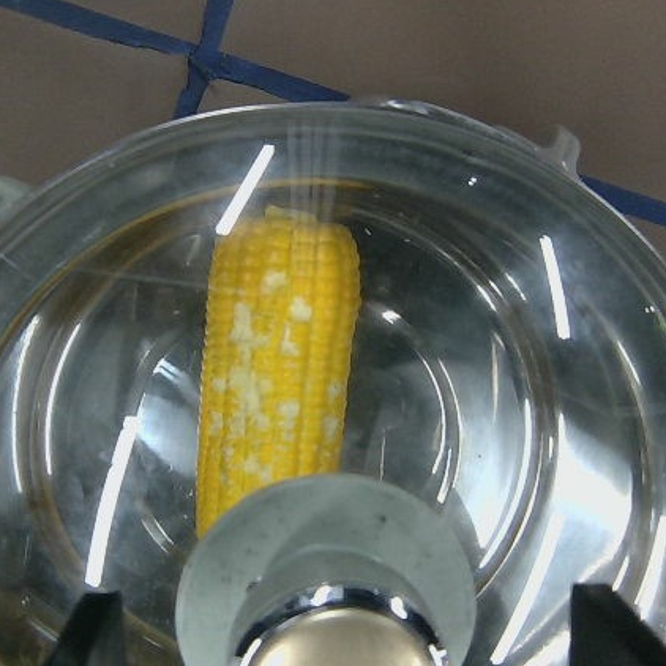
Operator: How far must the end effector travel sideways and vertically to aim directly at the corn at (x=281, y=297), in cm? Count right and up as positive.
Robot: [-1.4, 6.5]
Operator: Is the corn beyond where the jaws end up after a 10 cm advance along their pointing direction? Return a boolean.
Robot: false
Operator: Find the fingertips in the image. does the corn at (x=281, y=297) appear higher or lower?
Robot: higher
